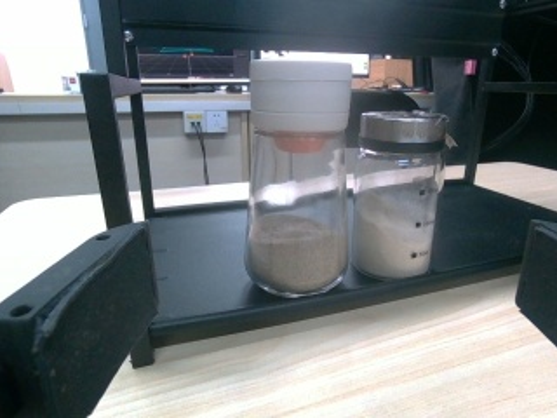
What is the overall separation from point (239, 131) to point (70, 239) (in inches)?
54.34

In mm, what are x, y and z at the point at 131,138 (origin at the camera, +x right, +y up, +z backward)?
(-608, 293, -1606)

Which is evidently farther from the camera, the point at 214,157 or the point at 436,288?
the point at 214,157

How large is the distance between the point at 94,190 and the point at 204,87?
0.697m

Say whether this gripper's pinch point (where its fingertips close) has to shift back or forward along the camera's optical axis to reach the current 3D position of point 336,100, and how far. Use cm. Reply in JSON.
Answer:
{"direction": "forward", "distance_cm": 10.8}

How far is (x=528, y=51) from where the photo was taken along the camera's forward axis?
161.7 cm

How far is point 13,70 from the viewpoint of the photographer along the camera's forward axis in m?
3.360

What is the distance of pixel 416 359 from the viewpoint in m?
0.224

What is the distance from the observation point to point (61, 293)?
0.062 meters

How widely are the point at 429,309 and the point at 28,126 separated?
166.2 centimetres

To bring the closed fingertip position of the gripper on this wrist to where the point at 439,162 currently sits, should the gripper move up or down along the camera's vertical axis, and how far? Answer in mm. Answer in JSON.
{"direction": "up", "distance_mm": 42}

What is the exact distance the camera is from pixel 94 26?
2603 mm

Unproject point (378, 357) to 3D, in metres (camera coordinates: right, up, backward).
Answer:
(0.061, -0.090, -0.226)

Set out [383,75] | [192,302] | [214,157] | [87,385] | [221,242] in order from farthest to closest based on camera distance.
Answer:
[383,75] > [214,157] > [221,242] > [192,302] > [87,385]

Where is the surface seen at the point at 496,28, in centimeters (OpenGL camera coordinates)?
(27.7, 22.9, -46.2)

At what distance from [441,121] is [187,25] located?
9.75 inches

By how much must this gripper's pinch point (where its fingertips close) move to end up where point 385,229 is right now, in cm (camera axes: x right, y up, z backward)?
(6.4, -0.7, -16.6)

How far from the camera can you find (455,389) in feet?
0.654

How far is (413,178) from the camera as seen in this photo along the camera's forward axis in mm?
266

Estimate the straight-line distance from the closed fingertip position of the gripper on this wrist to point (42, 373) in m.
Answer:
0.077

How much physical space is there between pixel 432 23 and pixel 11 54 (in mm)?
3925

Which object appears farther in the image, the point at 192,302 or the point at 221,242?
the point at 221,242

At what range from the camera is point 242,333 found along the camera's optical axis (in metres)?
0.252

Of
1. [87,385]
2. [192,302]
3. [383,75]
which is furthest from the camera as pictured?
[383,75]

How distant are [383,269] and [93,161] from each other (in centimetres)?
157.0

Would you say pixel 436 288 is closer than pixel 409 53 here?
Yes

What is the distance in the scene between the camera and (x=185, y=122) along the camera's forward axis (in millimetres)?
1655
